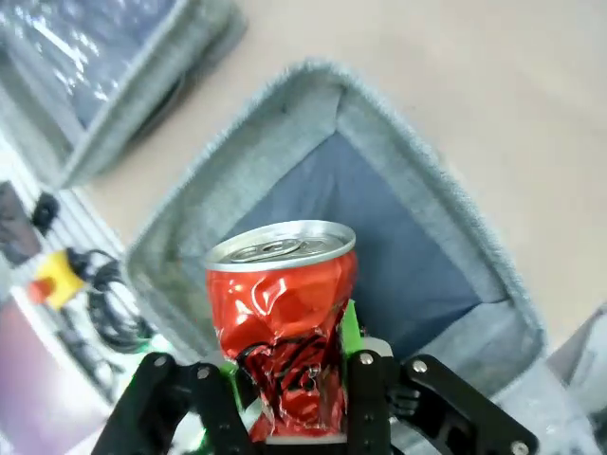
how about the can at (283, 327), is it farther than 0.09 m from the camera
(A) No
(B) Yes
B
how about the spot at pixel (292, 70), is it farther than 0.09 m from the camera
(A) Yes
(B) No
A
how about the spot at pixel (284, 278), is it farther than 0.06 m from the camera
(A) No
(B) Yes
B
